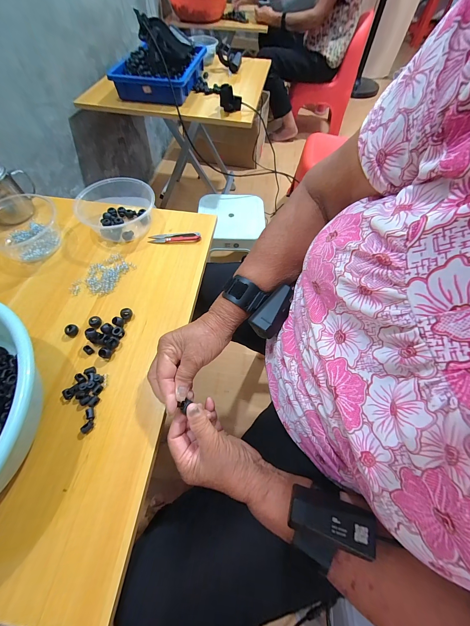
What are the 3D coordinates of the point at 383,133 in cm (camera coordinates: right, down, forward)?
(11.7, -14.2, 18.6)

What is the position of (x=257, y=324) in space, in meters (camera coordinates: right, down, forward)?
(0.028, 0.013, 0.284)

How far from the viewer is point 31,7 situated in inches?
24.30

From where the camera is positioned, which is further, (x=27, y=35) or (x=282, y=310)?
(x=27, y=35)

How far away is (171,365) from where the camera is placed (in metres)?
0.289

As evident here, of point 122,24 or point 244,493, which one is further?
point 122,24

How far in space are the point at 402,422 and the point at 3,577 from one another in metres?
0.404

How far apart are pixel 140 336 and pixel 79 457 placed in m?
0.166

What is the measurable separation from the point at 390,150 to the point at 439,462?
0.717 ft

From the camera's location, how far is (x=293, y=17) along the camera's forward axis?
1210mm

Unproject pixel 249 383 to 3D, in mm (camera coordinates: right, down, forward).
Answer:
(49, 244, 811)

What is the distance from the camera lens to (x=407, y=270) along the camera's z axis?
0.486ft

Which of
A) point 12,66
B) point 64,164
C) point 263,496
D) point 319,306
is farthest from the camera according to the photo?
point 64,164

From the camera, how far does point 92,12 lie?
823mm

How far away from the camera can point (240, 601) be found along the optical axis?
0.878 ft

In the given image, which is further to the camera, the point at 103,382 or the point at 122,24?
the point at 122,24

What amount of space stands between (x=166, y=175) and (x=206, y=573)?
1.693m

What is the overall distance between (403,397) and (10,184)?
68.1cm

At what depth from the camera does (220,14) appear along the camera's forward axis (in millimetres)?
1269

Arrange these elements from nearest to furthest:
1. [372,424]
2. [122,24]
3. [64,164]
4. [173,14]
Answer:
[372,424]
[64,164]
[122,24]
[173,14]

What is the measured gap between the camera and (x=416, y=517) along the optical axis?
14.9 cm

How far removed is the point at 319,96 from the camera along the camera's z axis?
4.946ft

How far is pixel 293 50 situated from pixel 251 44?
2.182ft
